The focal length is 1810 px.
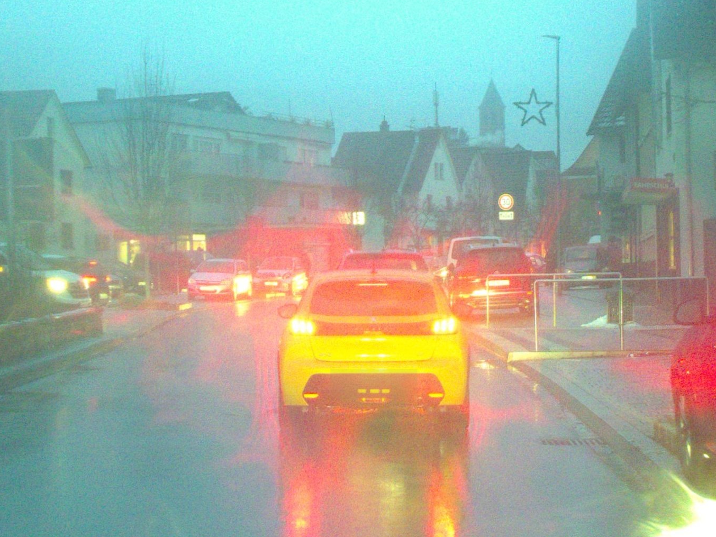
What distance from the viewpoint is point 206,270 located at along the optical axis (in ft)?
209

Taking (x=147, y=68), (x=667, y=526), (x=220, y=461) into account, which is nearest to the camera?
(x=667, y=526)

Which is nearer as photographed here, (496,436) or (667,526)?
(667,526)

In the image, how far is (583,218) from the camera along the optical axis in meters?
68.6

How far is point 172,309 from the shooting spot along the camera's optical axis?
5369 cm

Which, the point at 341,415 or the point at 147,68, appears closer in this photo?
the point at 341,415

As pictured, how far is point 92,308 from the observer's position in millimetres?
36621

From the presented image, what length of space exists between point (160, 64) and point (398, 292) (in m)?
40.0

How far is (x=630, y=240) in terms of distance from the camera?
6792 centimetres

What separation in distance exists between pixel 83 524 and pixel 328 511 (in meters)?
5.45

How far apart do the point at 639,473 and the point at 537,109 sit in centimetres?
4727

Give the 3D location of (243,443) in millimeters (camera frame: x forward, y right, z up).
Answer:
(15240, -964, -1464)

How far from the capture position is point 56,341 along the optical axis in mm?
28713

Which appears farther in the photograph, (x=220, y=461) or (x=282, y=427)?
(x=282, y=427)

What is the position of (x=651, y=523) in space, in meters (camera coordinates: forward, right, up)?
(10.67, 1.73, -1.49)

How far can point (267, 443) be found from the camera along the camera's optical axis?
50.1 feet

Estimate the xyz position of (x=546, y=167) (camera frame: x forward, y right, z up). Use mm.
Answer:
(68489, 7124, 3788)

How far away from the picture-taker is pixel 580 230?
6818 cm

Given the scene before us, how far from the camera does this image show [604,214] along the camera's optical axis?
6835cm

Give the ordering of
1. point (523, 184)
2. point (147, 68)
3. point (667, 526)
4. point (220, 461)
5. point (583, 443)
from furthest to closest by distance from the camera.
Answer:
point (523, 184), point (147, 68), point (583, 443), point (220, 461), point (667, 526)

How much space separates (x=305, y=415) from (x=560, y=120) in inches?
1779

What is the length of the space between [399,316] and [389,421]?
2.92 feet

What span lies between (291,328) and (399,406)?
1.13 meters
